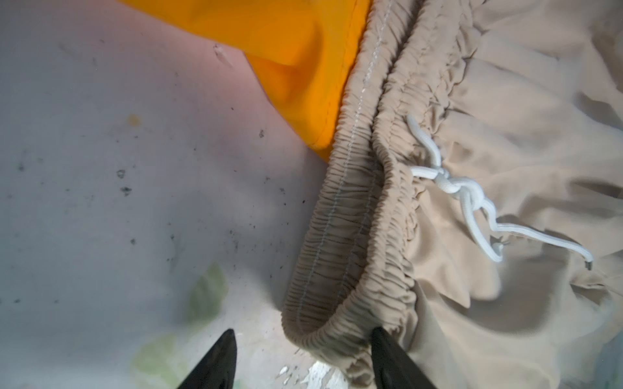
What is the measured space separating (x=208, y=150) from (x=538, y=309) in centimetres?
25.9

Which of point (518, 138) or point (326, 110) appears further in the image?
point (518, 138)

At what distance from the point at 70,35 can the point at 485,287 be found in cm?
26.5

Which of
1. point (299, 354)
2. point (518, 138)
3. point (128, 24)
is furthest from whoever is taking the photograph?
point (518, 138)

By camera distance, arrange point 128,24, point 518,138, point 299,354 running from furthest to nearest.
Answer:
1. point 518,138
2. point 299,354
3. point 128,24

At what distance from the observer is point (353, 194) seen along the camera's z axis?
106 millimetres

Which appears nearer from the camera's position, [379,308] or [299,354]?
[379,308]

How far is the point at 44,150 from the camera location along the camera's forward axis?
77 mm

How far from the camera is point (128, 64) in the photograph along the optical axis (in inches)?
3.29

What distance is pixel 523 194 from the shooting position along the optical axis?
178 millimetres

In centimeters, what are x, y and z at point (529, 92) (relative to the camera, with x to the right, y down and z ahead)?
(15.9, -7.8, 15.5)

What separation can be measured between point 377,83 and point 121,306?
149 millimetres

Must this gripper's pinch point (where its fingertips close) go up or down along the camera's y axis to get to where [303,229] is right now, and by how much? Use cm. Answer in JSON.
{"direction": "up", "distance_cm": 4.0}

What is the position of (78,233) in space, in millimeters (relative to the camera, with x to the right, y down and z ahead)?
(-85, 8, 82)

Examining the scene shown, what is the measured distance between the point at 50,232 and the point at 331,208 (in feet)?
0.359

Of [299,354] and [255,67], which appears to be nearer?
[255,67]

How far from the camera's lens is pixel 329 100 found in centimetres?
9.9

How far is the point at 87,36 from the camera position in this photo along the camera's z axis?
7.8 centimetres

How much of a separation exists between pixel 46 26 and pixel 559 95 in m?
0.296

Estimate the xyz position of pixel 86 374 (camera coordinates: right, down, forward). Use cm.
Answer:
(-8.8, 6.2, 8.7)

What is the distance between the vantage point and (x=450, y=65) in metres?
0.132

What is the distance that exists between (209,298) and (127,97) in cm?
8.5

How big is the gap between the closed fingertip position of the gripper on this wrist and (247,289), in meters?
0.035

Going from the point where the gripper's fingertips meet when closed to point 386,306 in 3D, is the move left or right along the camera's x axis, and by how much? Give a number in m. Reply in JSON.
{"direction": "right", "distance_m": 0.034}

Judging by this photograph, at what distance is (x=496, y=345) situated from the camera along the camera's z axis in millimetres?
162

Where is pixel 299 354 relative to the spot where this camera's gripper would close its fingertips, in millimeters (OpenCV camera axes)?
(-1, 28, 32)

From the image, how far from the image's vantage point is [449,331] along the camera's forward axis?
5.86 inches
